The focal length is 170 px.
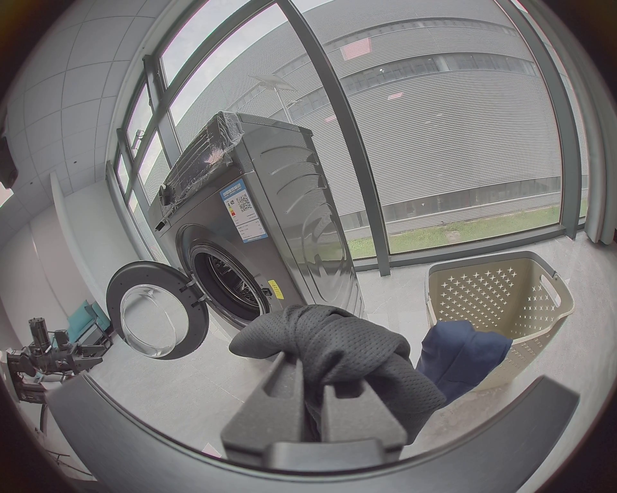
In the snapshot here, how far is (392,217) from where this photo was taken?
0.945 meters

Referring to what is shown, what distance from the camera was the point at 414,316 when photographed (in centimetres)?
63.4

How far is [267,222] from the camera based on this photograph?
28.3 cm

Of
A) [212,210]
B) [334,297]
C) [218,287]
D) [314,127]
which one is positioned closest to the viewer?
[212,210]

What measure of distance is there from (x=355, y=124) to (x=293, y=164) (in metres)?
0.583

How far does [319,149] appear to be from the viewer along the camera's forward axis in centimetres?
88.8

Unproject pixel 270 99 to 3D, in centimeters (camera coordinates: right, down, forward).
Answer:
(-23.6, -89.8, 80.8)

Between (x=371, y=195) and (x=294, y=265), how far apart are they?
0.635 metres

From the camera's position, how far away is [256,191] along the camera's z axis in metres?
0.268

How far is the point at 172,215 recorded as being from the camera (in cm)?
39.8

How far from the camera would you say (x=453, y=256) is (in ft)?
2.643

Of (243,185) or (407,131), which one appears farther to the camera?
(407,131)

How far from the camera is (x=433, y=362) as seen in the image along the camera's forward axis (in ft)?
0.766

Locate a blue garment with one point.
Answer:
[460,359]

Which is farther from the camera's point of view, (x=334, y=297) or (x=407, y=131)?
(x=407, y=131)

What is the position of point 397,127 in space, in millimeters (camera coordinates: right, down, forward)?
(467, -623, 699)

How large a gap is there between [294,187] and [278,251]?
0.548 feet

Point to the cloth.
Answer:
[341, 346]

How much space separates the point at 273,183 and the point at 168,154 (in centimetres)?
169.2
